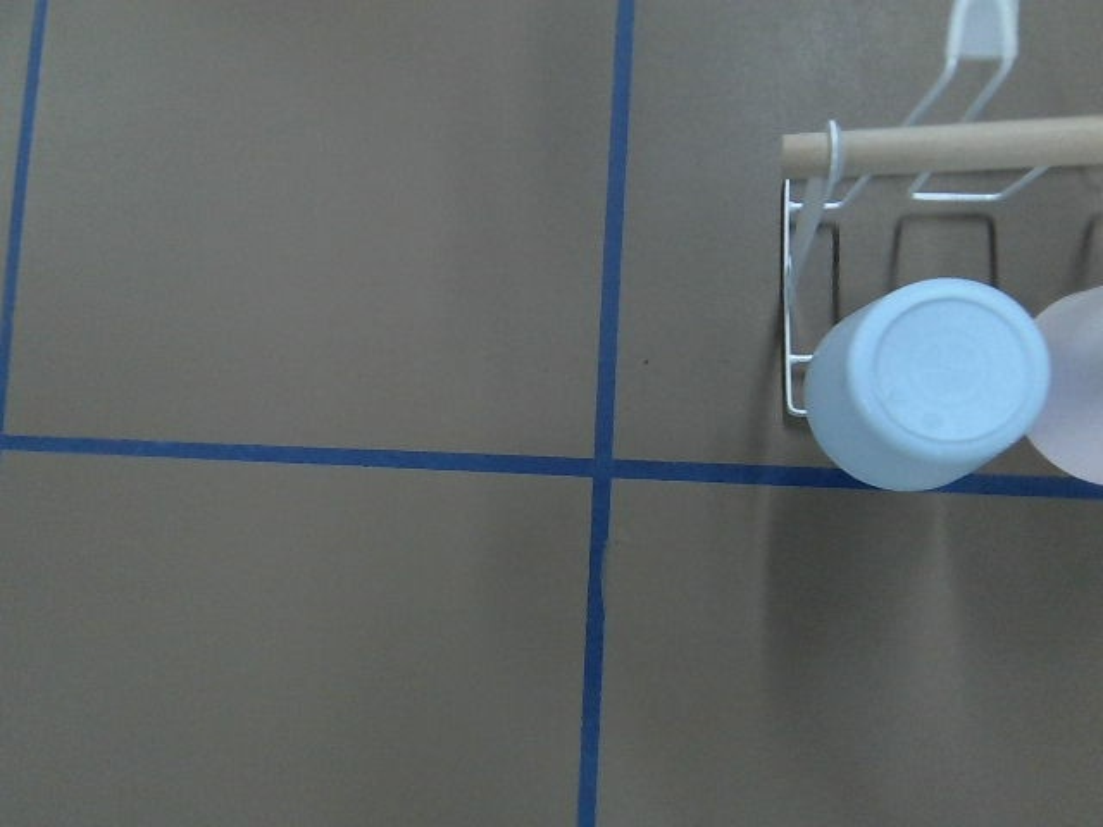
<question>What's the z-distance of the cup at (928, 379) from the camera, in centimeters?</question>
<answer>I'd say 24.2 cm.</answer>
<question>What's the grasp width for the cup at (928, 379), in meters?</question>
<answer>Close to 0.059 m.</answer>
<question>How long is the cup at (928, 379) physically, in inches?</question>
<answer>I'd say 3.4 in.</answer>
